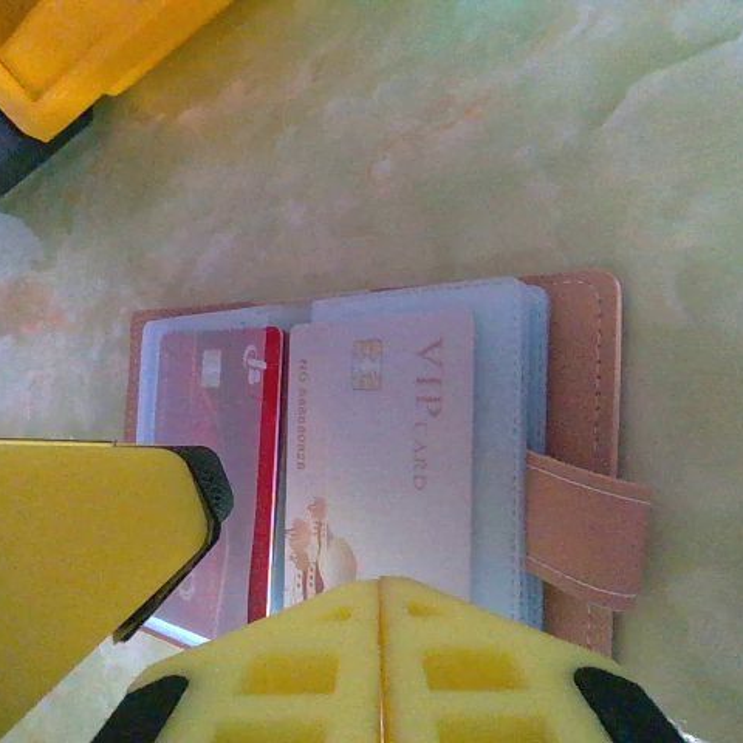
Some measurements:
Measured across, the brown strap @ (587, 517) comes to 0.02 meters.
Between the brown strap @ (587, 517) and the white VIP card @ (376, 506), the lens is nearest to the brown strap.
